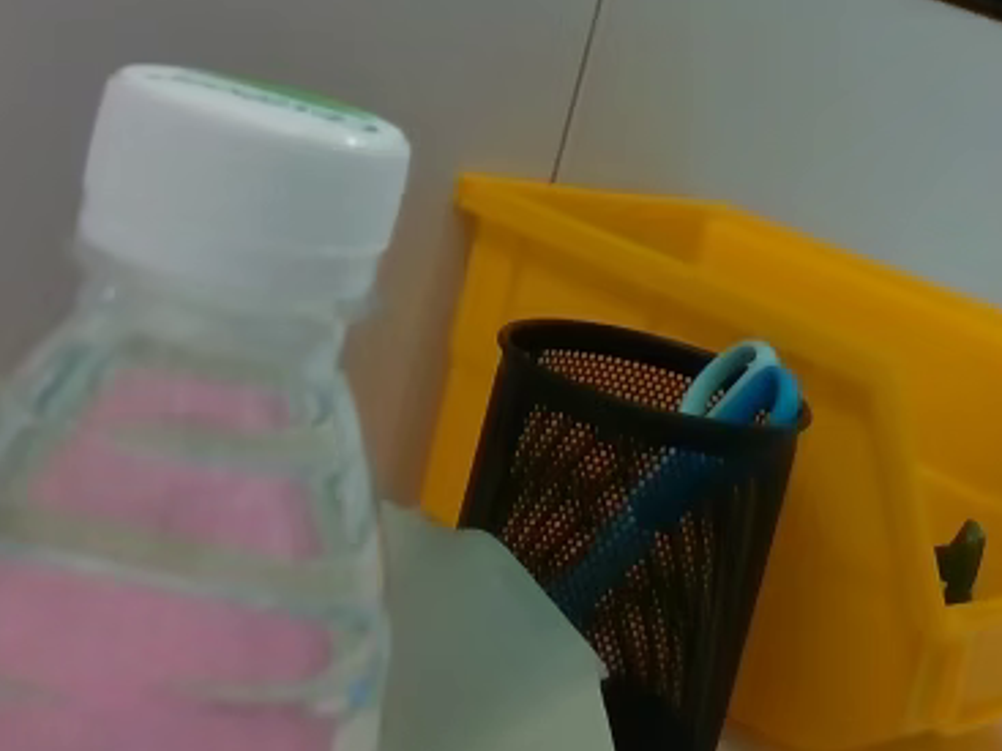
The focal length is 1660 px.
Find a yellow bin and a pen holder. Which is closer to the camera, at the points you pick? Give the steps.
Yellow bin: at (858, 509), depth ≈ 44.6 cm
Pen holder: at (626, 591), depth ≈ 40.2 cm
Comparison: 40.2 < 44.6
Closer: pen holder
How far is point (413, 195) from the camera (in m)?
0.55
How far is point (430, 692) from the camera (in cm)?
38.7
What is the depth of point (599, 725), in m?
0.33
